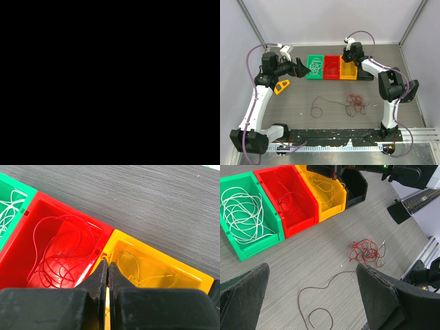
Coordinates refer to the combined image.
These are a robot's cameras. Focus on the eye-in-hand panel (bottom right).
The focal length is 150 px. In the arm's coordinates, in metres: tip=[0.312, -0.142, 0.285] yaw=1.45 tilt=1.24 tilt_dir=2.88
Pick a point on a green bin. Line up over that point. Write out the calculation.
Green bin: pixel (263, 243)
Spot straight below the gripper: (275, 287)
Gap right in the picture ≈ -0.046 m
Gap up in the picture ≈ 0.098 m
Picture right, in the arm's axes = (cos(yaw), sin(yaw)) = (cos(1.45), sin(1.45)) = (0.121, 0.993)
Picture up, in the arm's axes = (-sin(yaw), cos(yaw)) = (-0.993, 0.121)
Move = gap right × picture right + gap up × picture up = -0.046 × (0.121, 0.993) + 0.098 × (-0.993, 0.121) = (-0.103, -0.034) m
Goal = tip + move = (0.312, -0.142) + (-0.103, -0.034) = (0.209, -0.176) m
Distance to move = √((-0.103)² + (-0.034)²) = 0.108 m
Lined up before the move (within 0.02 m)? 0.108 ≥ 0.02, so no
